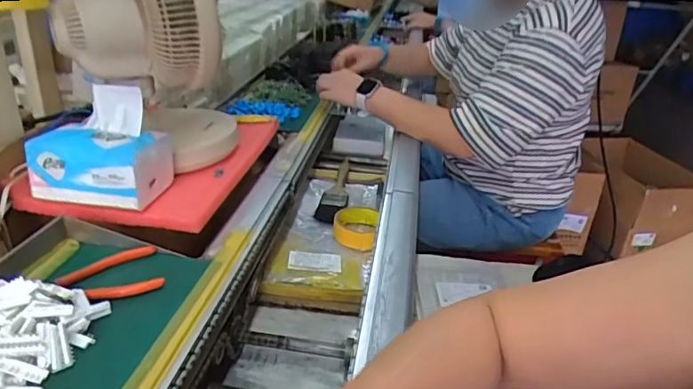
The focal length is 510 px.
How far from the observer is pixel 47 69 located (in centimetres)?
87.4

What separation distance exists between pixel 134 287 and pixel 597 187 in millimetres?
1424

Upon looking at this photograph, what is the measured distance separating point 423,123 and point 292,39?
1191 mm

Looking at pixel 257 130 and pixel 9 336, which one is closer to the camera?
pixel 9 336

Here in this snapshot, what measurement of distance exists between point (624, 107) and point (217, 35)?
231.9 centimetres

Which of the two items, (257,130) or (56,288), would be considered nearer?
(56,288)

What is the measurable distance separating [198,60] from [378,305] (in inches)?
15.39

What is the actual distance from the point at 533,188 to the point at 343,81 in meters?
0.418

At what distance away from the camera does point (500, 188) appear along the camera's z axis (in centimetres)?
97.4

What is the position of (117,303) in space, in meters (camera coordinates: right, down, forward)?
(-0.219, 0.104, 0.488)

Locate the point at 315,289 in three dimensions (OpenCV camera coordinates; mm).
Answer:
(-41, 126, 675)

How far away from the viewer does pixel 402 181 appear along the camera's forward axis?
73.8 centimetres

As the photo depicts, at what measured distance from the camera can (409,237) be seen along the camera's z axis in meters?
0.626

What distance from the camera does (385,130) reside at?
3.491ft

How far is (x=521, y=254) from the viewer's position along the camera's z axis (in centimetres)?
108.3

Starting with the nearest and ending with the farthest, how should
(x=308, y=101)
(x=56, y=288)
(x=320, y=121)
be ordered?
1. (x=56, y=288)
2. (x=320, y=121)
3. (x=308, y=101)

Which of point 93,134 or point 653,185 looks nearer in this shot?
point 93,134

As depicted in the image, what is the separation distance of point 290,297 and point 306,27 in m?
1.571

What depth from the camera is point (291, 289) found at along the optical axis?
67.5cm

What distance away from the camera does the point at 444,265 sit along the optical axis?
94.9 centimetres

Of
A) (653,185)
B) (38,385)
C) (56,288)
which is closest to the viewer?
(38,385)

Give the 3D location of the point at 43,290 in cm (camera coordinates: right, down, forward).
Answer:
(-27.4, 8.7, 46.2)

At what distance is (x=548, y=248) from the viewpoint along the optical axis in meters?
1.103
